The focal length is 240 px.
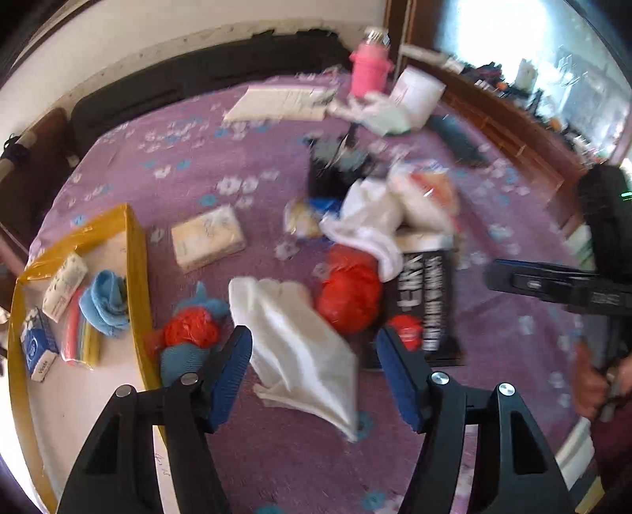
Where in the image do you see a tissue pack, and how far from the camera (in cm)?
(207, 237), 20.2 cm

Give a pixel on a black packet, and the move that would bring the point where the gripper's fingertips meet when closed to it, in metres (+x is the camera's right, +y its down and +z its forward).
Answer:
[428,300], offset (0.079, -0.011, 0.025)

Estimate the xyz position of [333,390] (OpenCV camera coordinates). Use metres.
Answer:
(0.011, 0.079, 0.139)

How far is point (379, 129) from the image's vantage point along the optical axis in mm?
343

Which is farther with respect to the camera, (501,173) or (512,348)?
(501,173)

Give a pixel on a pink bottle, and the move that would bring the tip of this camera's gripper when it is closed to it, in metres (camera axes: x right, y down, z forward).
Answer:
(367, 67), offset (0.116, -0.477, 0.266)

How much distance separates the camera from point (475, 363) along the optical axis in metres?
0.167

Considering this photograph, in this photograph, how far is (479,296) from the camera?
20.4 cm

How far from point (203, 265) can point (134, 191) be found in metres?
0.192

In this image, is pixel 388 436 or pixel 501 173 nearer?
pixel 388 436

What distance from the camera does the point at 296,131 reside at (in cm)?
35.0

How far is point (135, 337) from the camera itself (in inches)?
5.05

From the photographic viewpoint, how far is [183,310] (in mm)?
157

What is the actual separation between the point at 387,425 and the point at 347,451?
3.5 cm

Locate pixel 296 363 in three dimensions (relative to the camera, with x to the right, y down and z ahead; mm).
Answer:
(-12, 61, 145)

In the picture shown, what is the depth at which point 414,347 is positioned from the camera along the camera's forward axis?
148mm

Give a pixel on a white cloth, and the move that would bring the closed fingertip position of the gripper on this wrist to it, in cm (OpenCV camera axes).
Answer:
(292,336), offset (-1.4, 0.9, 1.7)

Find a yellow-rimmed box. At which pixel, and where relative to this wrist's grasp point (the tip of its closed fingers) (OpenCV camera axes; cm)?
(136,252), offset (-16.4, -4.7, 4.8)

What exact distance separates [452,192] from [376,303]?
0.573 feet

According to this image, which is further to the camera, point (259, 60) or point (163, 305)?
point (259, 60)

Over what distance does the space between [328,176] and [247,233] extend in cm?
9.7

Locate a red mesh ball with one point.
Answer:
[349,296]

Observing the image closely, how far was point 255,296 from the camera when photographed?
0.155 metres
